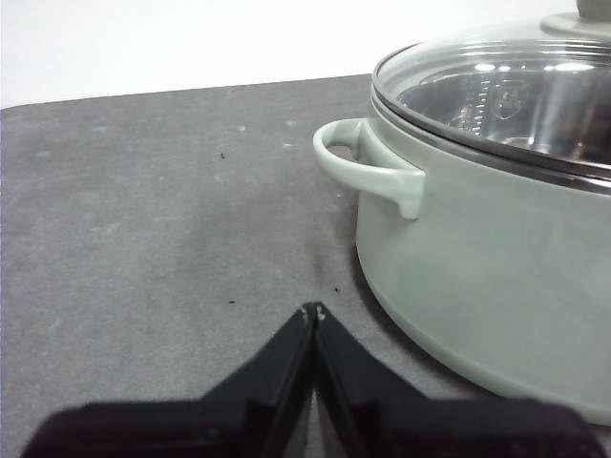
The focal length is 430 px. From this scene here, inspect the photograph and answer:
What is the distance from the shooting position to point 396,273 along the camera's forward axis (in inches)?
9.03

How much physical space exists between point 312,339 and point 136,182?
1.282 ft

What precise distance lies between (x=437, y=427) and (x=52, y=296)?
12.79 inches

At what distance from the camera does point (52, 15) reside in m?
0.62

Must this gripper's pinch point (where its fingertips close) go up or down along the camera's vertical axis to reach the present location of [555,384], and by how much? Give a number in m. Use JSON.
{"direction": "down", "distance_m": 0.041}

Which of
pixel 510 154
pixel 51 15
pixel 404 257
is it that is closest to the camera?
pixel 510 154

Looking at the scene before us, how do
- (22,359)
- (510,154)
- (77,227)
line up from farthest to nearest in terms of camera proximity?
(77,227), (22,359), (510,154)

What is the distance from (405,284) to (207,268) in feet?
0.54

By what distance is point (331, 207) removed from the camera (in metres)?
0.40

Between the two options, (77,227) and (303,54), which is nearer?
(77,227)

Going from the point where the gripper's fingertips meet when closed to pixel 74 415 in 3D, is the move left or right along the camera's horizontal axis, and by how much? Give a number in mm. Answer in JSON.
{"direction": "left", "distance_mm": 30}

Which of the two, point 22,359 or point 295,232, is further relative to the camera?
point 295,232

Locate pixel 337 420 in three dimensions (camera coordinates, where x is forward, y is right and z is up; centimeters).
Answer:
(8.6, 0.5, -3.8)

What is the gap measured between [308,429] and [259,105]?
508 mm

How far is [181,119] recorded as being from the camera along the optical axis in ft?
1.95

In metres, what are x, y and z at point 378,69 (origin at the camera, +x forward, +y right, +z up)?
(0.259, 0.039, 0.096)

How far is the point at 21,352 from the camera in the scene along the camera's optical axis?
267mm

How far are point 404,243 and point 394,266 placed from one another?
0.067 feet

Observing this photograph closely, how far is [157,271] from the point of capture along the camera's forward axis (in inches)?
12.89

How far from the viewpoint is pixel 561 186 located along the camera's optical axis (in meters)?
0.15

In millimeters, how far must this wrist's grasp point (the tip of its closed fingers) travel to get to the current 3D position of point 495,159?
91

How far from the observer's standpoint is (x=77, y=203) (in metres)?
0.41

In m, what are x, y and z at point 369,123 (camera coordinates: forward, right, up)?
(0.229, 0.030, 0.056)

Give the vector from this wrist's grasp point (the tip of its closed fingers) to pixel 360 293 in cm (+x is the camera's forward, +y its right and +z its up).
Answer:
(16.9, 3.3, -1.8)

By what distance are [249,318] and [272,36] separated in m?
0.55

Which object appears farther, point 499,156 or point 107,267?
point 107,267

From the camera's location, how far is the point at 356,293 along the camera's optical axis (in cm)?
30.2
